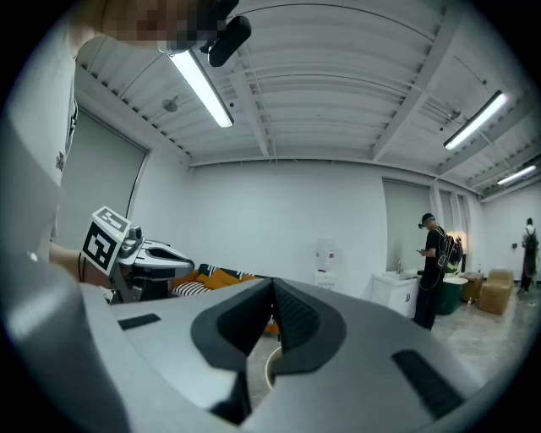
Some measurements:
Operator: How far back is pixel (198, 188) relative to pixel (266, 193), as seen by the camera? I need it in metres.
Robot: 0.37 m
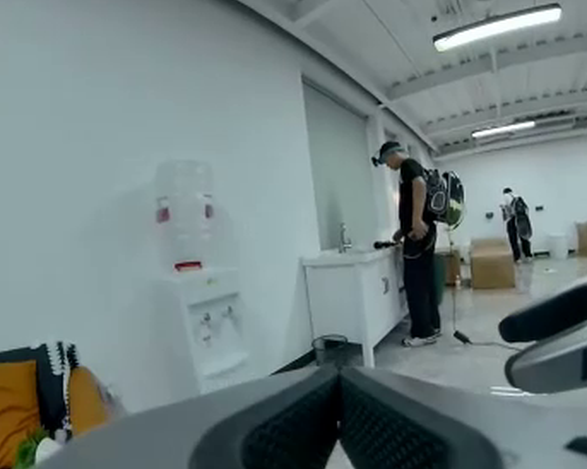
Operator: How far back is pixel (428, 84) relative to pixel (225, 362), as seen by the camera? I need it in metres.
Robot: 1.85 m
